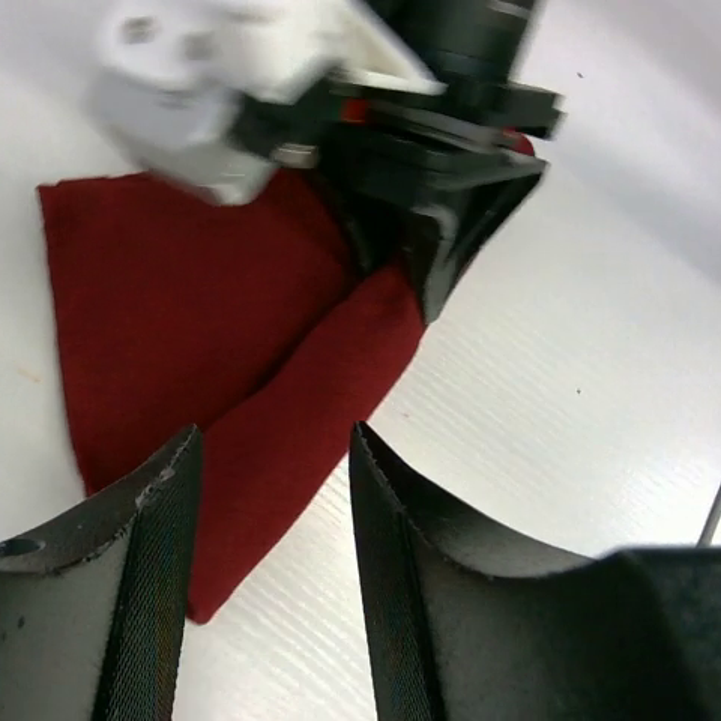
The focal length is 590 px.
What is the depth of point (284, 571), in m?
0.24
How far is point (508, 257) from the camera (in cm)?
31.1
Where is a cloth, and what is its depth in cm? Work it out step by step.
Position in the image: (230, 322)
Opposite edges: (66, 410), (403, 368)
Apparent size = √((403 − 66)² + (410 − 368)²) = 340 px
True size ≈ 14.0 cm
Distance from the camera = focal length × true size ÷ apparent size = 590 × 14.0 ÷ 340 = 24.3 cm
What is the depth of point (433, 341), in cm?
28.8
